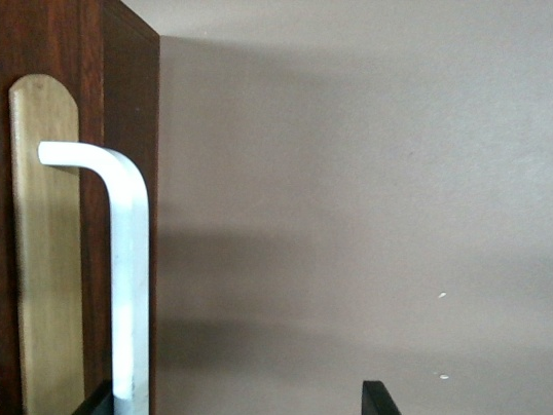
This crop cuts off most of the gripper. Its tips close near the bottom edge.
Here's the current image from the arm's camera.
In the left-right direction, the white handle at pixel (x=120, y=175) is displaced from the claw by 0.04 metres left.
